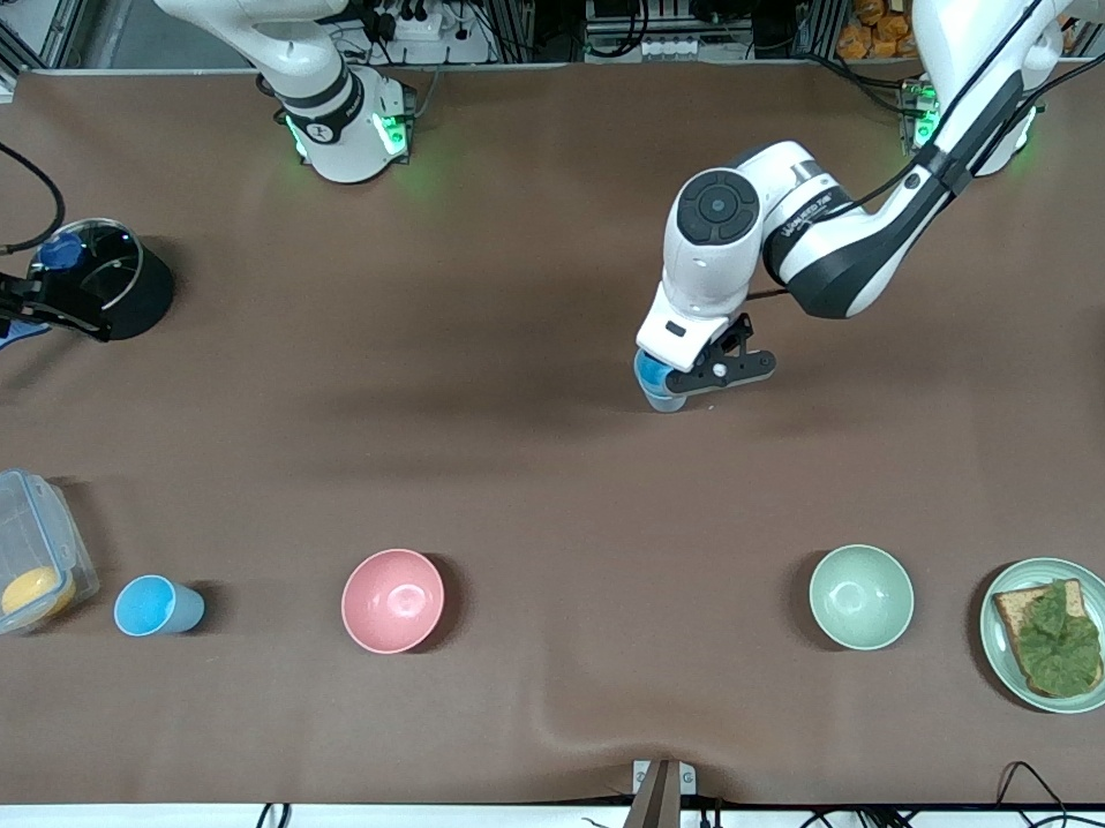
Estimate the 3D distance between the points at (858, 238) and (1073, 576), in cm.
64.2
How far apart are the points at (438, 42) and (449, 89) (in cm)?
110.4
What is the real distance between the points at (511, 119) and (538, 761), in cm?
101.5
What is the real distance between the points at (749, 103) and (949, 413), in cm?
62.7
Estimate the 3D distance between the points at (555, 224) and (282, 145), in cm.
50.1
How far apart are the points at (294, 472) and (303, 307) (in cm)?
27.1
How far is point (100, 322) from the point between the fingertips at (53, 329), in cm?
6.0
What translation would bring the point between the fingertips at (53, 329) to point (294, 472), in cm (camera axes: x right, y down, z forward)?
2.0, 16.1, 41.9
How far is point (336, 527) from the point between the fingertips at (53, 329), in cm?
46.7
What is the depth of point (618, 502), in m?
1.082
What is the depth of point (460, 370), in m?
1.160
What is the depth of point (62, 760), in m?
0.978
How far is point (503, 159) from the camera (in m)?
1.285
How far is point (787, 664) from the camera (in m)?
0.997
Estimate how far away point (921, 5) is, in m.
0.623
